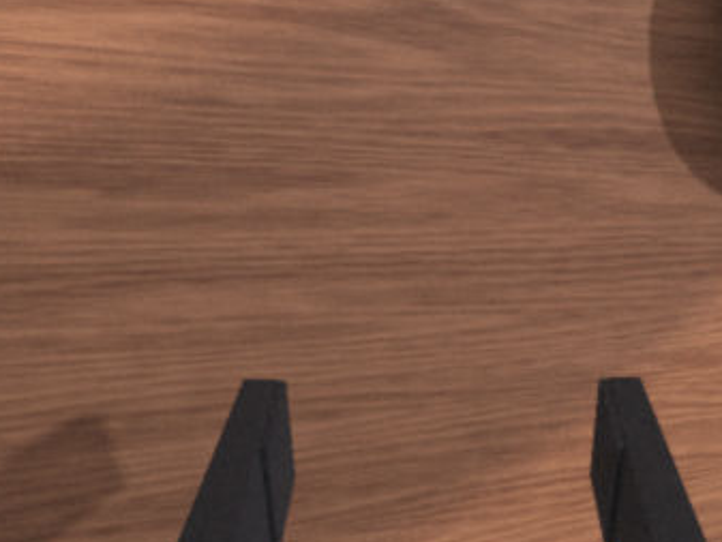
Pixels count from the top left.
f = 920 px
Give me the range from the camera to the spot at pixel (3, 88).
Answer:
7.2 in
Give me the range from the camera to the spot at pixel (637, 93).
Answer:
9.2 in
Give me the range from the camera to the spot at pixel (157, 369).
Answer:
8.3 in
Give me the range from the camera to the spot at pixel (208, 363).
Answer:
8.4 in
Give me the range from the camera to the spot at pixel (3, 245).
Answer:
7.5 in
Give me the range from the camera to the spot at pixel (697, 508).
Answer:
11.4 in
